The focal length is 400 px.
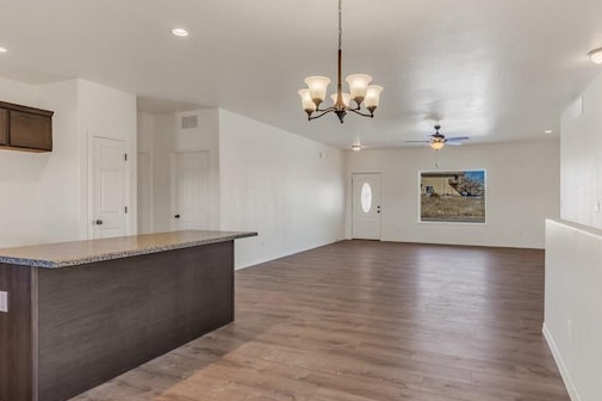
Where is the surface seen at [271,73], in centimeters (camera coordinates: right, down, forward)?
(-33, -146, 457)

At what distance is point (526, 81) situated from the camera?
4.67 metres

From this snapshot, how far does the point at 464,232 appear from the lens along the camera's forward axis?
10.3m

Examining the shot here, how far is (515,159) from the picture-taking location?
9.74 m

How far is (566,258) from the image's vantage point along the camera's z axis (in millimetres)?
2681

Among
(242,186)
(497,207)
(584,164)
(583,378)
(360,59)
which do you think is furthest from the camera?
(497,207)

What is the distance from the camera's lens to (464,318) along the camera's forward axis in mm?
4148

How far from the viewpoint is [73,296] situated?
2.74 m

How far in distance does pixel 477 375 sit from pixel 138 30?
152 inches

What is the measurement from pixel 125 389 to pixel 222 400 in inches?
27.9

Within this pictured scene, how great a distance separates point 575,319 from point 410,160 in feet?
28.7

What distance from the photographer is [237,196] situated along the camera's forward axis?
699 centimetres

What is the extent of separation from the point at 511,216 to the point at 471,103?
531 cm

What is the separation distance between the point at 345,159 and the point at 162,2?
9027 mm

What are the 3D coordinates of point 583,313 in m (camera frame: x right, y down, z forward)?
(1.64, 0.65, 2.22)

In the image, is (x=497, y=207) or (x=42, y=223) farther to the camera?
(x=497, y=207)

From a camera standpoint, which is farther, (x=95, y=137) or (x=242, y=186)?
(x=242, y=186)

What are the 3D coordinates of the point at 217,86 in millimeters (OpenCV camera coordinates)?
(-1067, -1473, 5208)

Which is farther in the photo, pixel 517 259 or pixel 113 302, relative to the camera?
pixel 517 259

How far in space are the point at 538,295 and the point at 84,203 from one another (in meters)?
5.89

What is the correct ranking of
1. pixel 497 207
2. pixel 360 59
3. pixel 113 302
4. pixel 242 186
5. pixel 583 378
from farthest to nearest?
1. pixel 497 207
2. pixel 242 186
3. pixel 360 59
4. pixel 113 302
5. pixel 583 378

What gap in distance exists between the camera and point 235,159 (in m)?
6.92

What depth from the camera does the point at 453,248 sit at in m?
9.61
